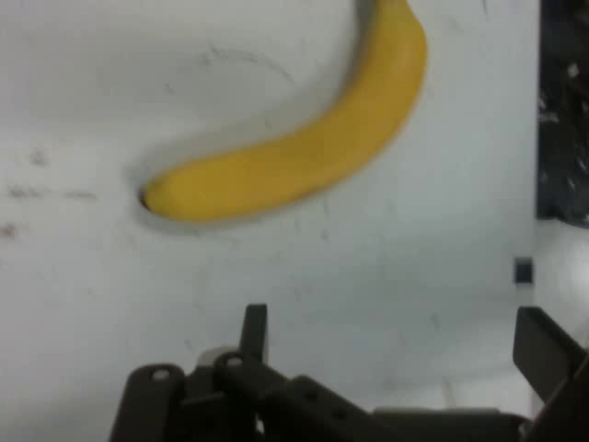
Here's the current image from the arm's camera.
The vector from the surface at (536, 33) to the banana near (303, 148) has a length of 17cm.
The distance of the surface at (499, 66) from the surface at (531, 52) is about 2cm.
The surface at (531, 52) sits 35cm from the camera.
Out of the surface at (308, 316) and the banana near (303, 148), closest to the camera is the banana near (303, 148).
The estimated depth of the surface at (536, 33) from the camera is 35cm.
